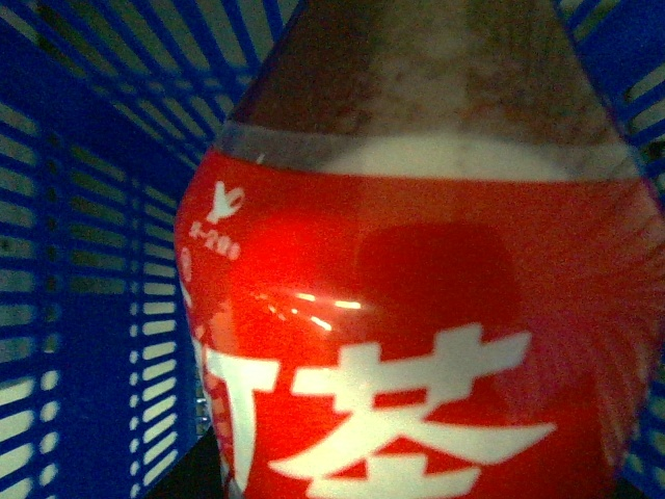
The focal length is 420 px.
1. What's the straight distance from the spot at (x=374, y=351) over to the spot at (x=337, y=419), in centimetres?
roughly 1.4 centimetres
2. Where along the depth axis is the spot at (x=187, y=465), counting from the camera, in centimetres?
roughly 7.7 centimetres
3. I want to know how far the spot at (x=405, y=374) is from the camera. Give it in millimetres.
roughly 78 millimetres
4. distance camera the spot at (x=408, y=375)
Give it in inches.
roughly 3.1 inches
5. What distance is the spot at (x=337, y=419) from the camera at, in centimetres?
roughly 7.7 centimetres
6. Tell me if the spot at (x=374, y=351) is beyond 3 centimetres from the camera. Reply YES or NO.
YES
